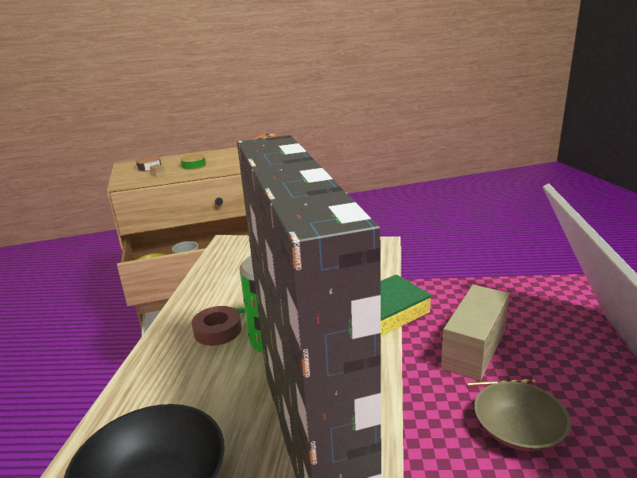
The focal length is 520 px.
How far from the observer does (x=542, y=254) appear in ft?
8.983

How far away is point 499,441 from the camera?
478 millimetres

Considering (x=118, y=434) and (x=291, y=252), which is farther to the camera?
(x=118, y=434)

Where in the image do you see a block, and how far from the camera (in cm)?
(474, 331), 56.0 cm

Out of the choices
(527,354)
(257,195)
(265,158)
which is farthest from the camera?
(527,354)

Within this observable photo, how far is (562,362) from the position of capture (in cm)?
59.2

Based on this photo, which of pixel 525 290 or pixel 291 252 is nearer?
pixel 291 252

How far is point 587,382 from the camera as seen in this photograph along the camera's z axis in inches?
22.09

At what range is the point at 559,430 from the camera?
0.488 meters

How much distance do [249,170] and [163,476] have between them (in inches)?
11.46

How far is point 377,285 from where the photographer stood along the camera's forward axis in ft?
1.008

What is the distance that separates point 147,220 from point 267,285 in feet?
4.572

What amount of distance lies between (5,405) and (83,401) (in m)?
0.288

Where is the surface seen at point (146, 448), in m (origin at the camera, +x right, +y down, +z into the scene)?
(-0.166, 0.203, 0.504)

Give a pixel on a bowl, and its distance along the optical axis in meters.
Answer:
(522,416), 0.518 meters

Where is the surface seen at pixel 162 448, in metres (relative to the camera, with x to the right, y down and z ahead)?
(-0.152, 0.203, 0.505)

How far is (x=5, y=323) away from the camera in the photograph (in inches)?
95.62

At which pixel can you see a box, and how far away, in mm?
[315,308], 302 mm

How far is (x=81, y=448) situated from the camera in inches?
18.69

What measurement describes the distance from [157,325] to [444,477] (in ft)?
1.375
